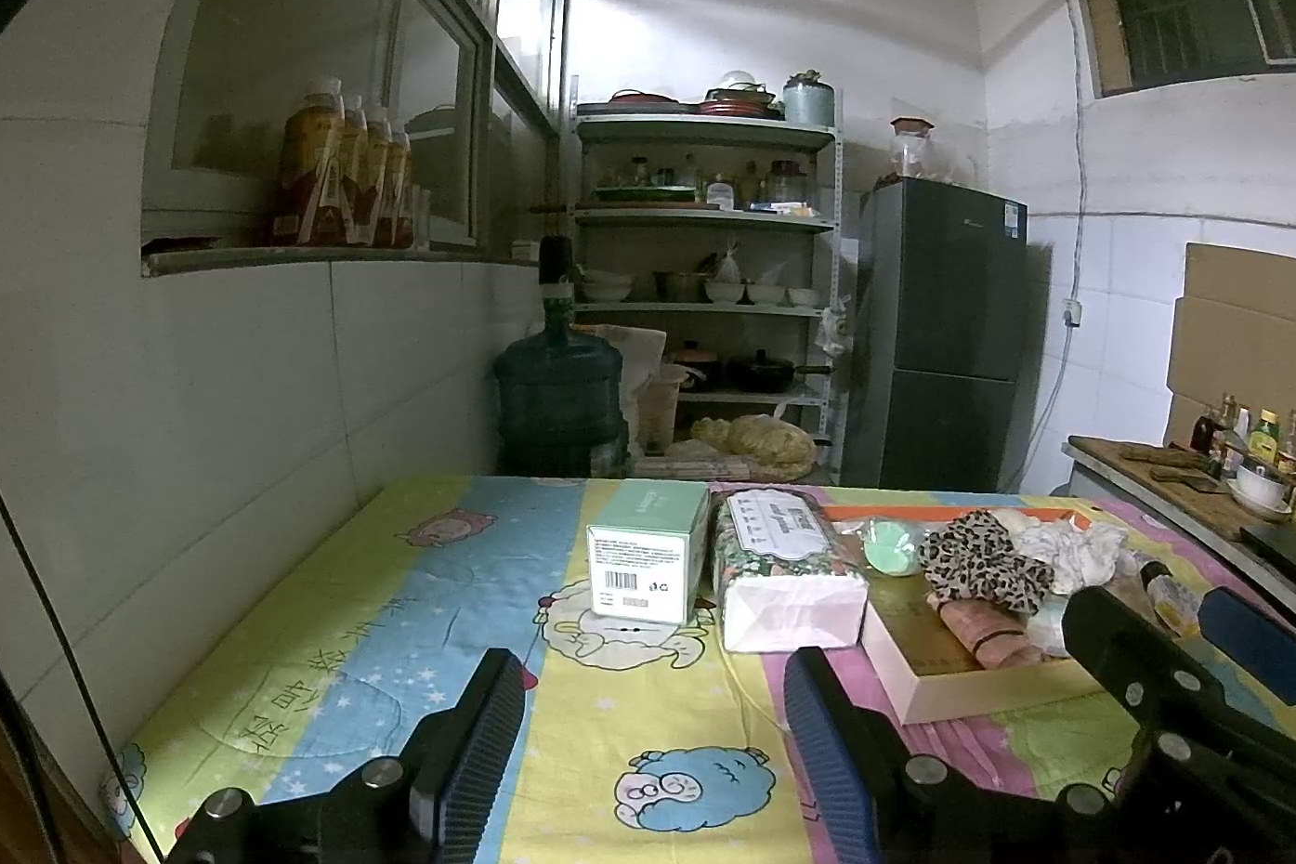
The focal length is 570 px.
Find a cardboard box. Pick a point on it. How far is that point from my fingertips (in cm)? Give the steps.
Where the fingertips would meet: pixel (657, 657), depth ≈ 13.1 cm
Cardboard box: pixel (646, 543), depth ≈ 34.5 cm
Ahead = object depth - fingertip depth = 34.5 - 13.1 = 21.4 cm
Right of the fingertips ≈ -0.7 cm
Down from the fingertips ≈ -1.4 cm
Straight-line distance = √(ahead² + right² + down²) = √(21.4² + (-0.7)² + (-1.4)²) = 21.5 cm
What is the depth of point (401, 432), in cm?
68.3
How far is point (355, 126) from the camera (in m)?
0.439
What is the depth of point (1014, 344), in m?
1.874
